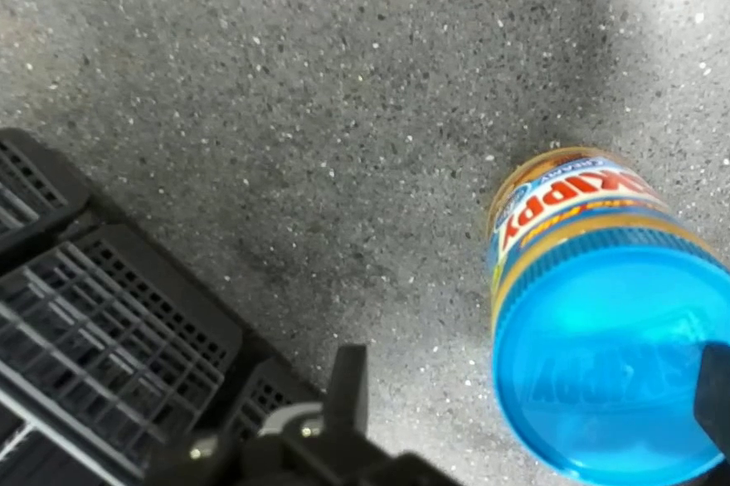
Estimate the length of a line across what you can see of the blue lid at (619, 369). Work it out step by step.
Physical size ≈ 6.8 cm
Endpoints: (559, 470), (693, 246)
Apparent size = √((693 - 559)² + (470 - 246)²) = 261 px
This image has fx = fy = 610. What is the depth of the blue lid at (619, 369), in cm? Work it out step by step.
Depth = focal length · physical size / apparent size = 610 · 6.8 / 261 = 15.9 cm
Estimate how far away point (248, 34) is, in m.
0.254
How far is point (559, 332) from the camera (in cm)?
15.6
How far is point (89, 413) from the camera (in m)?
0.217
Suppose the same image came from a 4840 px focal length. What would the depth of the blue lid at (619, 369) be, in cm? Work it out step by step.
Depth = focal length · physical size / apparent size = 4840 · 6.8 / 261 = 126.1 cm
